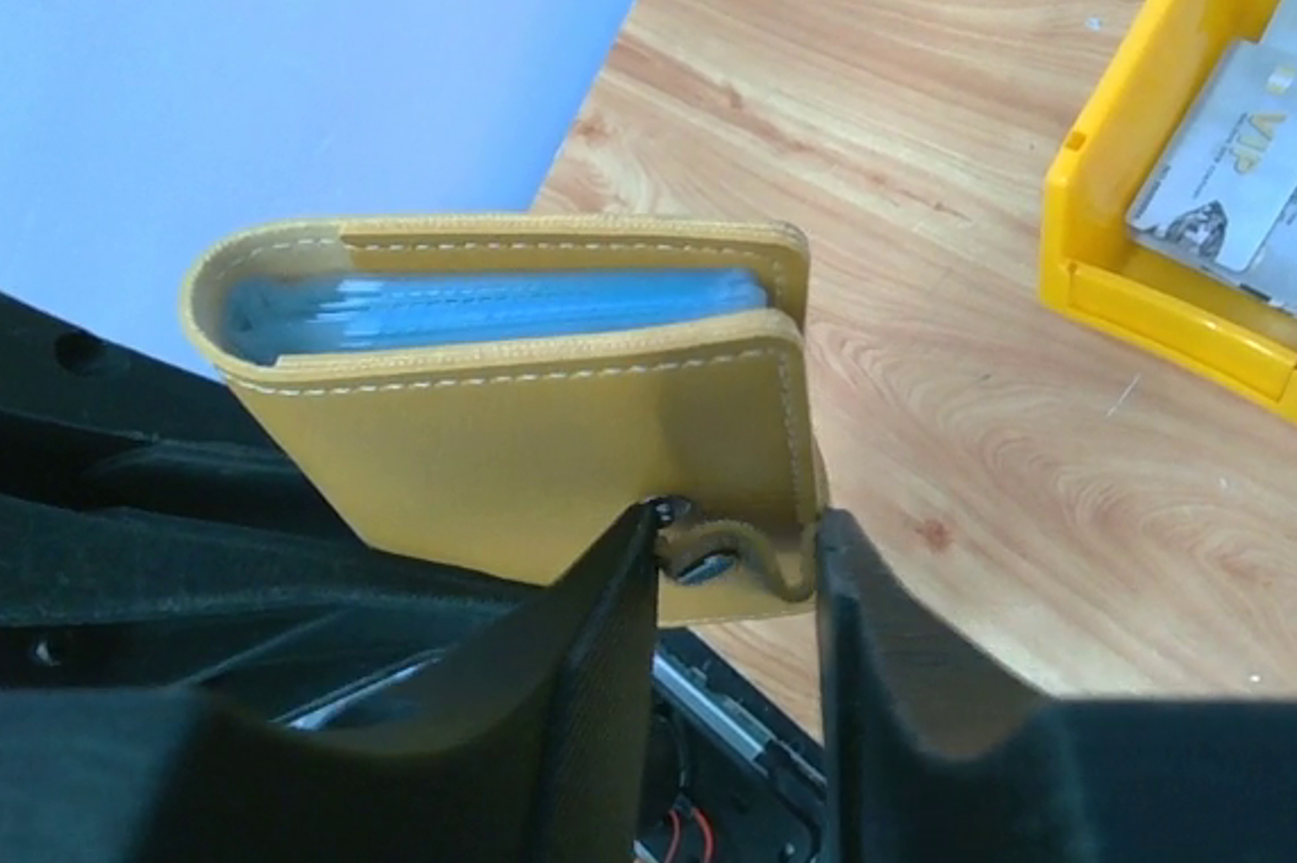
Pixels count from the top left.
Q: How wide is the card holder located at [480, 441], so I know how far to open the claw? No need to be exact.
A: 66 mm
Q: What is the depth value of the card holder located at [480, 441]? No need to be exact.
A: 122 mm
